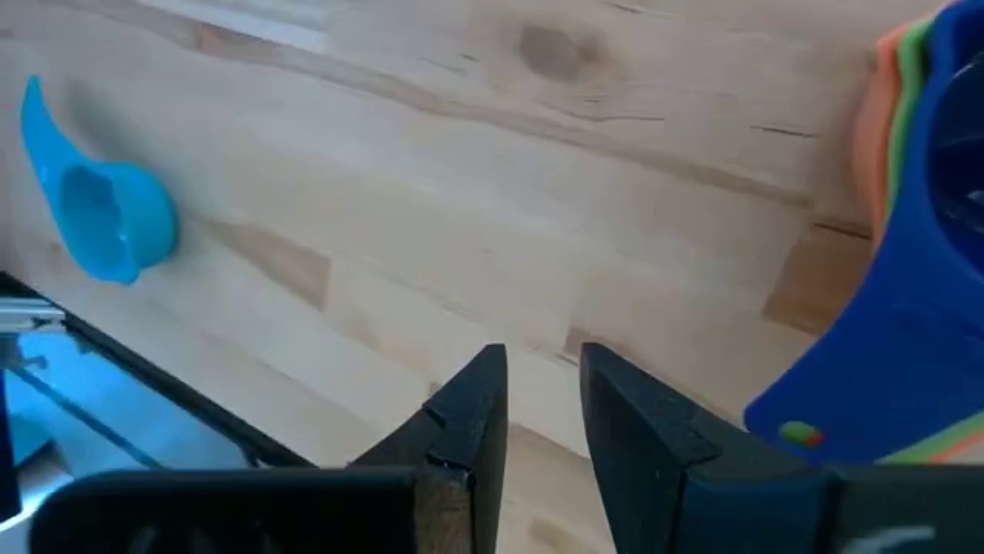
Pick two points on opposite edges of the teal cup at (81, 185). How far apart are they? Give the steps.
Physical size ≈ 11.6 cm
Edge pixels: (22, 126), (158, 262)
Size in pixels = √((158 - 22)² + (262 - 126)²) = 192 px
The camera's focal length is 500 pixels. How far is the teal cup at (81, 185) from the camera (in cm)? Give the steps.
Depth = focal length × physical size / size in pixels = 500 × 11.6 / 192 = 30.2 cm
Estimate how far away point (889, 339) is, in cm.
10.7
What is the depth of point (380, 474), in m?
0.035
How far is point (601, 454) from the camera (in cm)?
8.9
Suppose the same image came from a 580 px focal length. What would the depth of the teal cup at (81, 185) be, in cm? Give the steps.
Depth = focal length × physical size / size in pixels = 580 × 11.6 / 192 = 35.0 cm
